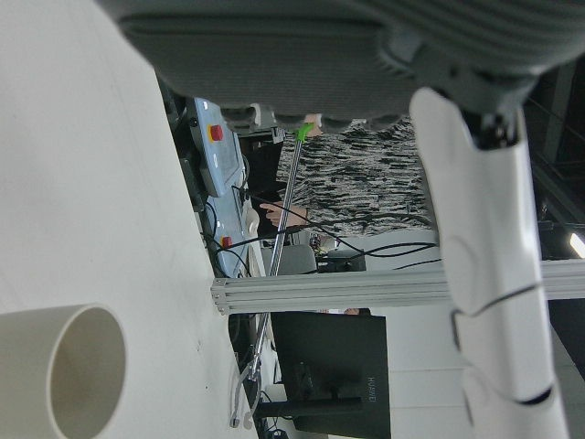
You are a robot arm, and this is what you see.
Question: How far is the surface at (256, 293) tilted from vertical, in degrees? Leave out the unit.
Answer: 6

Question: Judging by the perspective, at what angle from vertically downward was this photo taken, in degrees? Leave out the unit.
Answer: 81

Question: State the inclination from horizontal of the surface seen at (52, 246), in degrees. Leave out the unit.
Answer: 0

